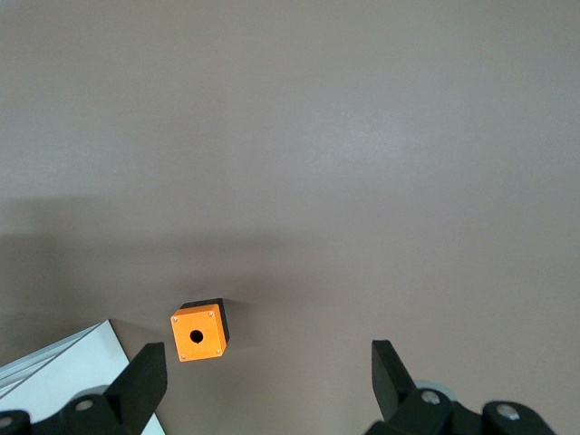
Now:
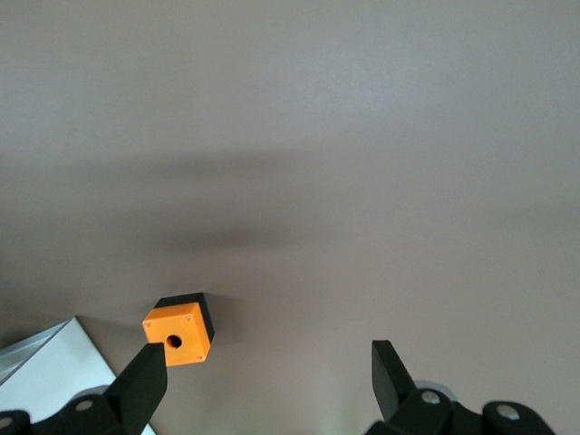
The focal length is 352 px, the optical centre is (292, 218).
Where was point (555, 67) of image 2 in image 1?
[502, 114]
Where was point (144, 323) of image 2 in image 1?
[172, 318]
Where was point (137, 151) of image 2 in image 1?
[176, 176]
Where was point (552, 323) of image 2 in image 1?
[528, 328]
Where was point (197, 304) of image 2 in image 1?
[217, 305]
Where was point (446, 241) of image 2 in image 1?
[429, 252]
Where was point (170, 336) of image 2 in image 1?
[193, 331]
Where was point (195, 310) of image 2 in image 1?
[215, 309]
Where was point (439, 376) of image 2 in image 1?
[432, 381]
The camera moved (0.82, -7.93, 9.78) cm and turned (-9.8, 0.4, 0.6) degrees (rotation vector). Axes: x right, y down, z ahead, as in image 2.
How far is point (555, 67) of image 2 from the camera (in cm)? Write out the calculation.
Same point in image 1: (502, 114)
Lens distortion: small
With the camera's turn undone = (502, 114) rotated by (9.8, -0.4, -0.6) degrees = (512, 43)
Parallax in x = 512 - 555 = -43 px
Pixels from centre = 512 - 292 = 220 px
Depth = (focal length * move right - pixels from centre * move ahead) / parallax = (352 * 0.82 - 220 * 9.78) / (-43) = (288.64 - 2151.6) / (-43) = -1862.96 / (-43) = 43.3 cm
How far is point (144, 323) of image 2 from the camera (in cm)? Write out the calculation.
Same point in image 1: (172, 318)
Lens distortion: small
With the camera's turn undone = (172, 318) rotated by (9.8, -0.4, -0.6) degrees = (174, 257)
Parallax in y = 257 - 323 = -66 px
Pixels from centre = 257 - 218 = 39 px
Depth = (focal length * move down - pixels from centre * move ahead) / parallax = (352 * (-7.93) - 39 * 9.78) / (-66) = (-2791.36 - 381.42) / (-66) = -3172.78 / (-66) = 48.1 cm
